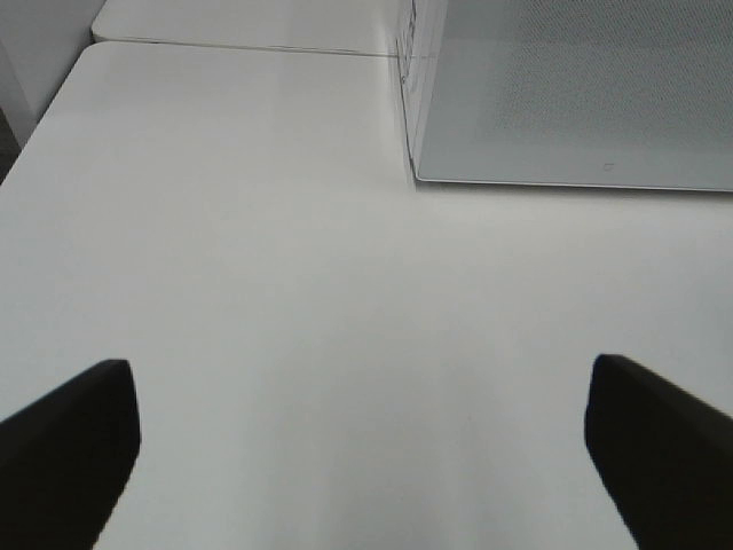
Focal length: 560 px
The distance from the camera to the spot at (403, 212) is 50 centimetres.
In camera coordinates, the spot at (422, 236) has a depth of 48 centimetres.
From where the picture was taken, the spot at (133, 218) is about 48 centimetres away.
